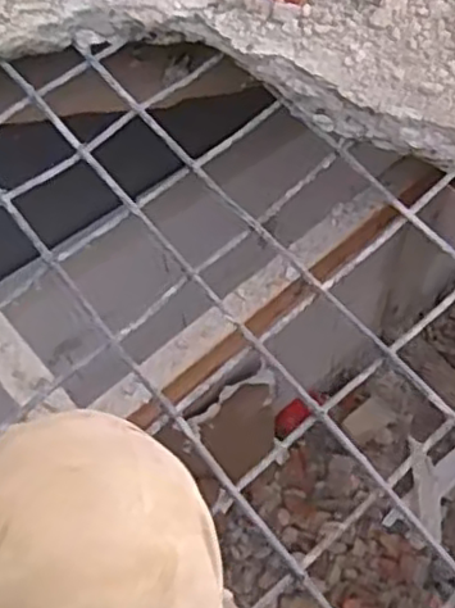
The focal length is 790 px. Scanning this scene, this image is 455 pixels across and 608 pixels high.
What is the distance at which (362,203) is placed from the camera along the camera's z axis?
0.967 m

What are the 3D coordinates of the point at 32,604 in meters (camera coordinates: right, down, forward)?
(-0.066, 0.102, 0.291)

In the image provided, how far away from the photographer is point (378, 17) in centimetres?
80.4

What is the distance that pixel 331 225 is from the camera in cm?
96.1

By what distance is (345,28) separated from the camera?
80.3 cm

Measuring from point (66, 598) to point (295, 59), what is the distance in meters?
0.633

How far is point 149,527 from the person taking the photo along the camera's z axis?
0.303m

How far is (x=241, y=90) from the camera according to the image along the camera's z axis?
3.577 feet

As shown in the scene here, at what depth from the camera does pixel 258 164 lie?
1.616 m

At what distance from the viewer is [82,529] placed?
11.72 inches

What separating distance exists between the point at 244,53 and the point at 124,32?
0.168m

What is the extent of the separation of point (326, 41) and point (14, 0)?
346 mm

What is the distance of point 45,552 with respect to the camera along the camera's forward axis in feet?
0.967

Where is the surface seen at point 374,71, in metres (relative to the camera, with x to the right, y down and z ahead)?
(0.150, -0.236, 0.778)

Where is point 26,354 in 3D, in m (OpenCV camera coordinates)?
(-0.228, 0.055, 0.940)

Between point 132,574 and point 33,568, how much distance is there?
0.111 feet
